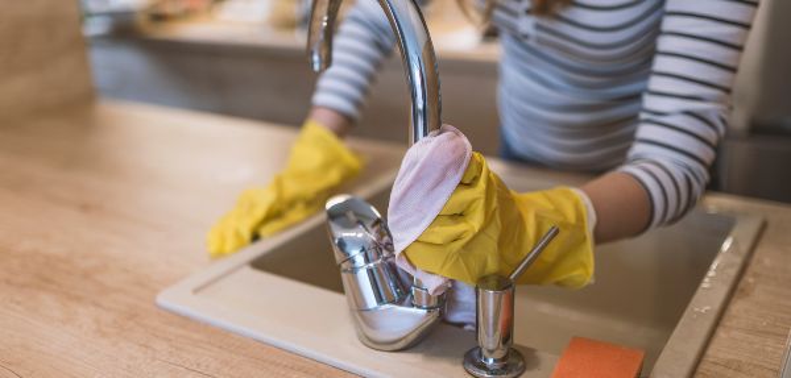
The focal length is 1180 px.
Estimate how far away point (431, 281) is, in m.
1.246
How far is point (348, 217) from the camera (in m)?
1.290
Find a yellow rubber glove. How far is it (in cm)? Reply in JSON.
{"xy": [505, 232], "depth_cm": 127.8}
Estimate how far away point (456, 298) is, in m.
1.336
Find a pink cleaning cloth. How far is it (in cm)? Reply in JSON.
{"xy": [426, 194], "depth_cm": 119.1}
